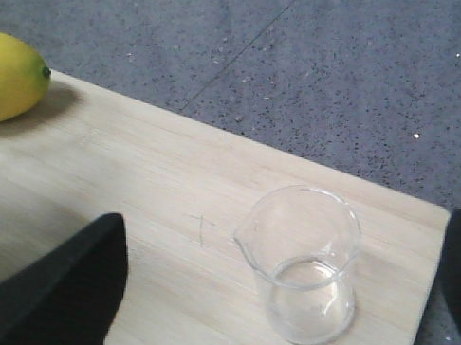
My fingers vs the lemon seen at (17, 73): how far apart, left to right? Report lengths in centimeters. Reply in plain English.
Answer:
The lateral offset of the lemon seen at (17, 73) from the gripper fingertips is 18.1 cm left.
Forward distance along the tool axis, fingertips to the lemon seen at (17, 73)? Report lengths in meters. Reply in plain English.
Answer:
The along-axis distance from the fingertips to the lemon seen at (17, 73) works out to 0.207 m.
